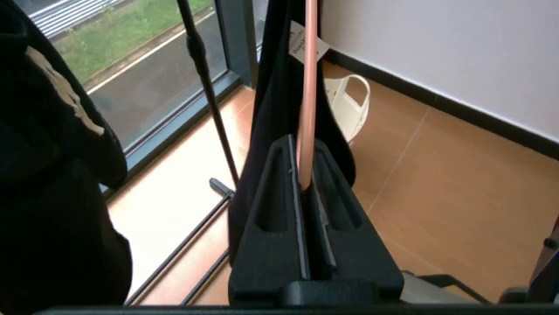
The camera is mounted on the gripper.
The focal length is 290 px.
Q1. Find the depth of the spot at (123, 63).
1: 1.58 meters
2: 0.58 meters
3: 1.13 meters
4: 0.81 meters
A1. 3: 1.13 meters

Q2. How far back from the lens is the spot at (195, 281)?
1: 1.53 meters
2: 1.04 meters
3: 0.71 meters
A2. 2: 1.04 meters

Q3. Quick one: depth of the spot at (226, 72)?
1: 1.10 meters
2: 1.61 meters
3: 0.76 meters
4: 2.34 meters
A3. 2: 1.61 meters

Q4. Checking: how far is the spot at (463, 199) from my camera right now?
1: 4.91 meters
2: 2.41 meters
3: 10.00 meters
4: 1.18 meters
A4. 4: 1.18 meters

